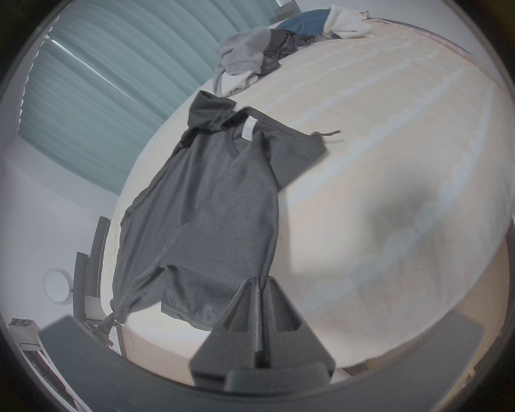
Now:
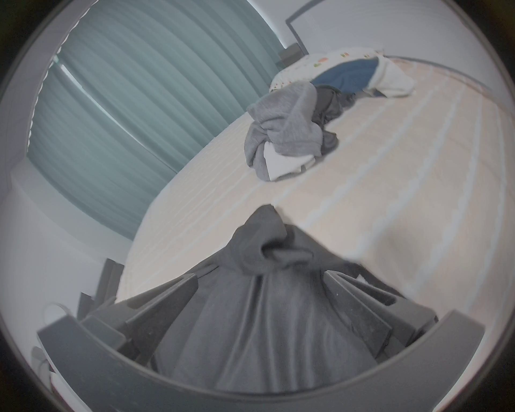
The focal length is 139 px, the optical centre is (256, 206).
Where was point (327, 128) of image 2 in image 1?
[280, 60]
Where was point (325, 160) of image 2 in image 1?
[265, 77]
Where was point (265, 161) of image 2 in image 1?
[221, 83]
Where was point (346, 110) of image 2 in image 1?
[302, 48]
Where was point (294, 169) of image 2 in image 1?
[239, 84]
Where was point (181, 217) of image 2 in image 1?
[162, 146]
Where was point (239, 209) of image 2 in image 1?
hidden
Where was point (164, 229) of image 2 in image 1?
[148, 162]
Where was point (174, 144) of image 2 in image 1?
[163, 96]
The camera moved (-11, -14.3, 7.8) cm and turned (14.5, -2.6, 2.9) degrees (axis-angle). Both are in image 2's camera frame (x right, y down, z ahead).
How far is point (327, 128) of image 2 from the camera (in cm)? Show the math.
In image 1: (280, 60)
Lens distortion: too large to triangulate
Depth ~ 28.8 cm
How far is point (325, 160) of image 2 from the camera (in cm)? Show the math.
In image 1: (265, 77)
Lens distortion: too large to triangulate
Depth ~ 23.9 cm
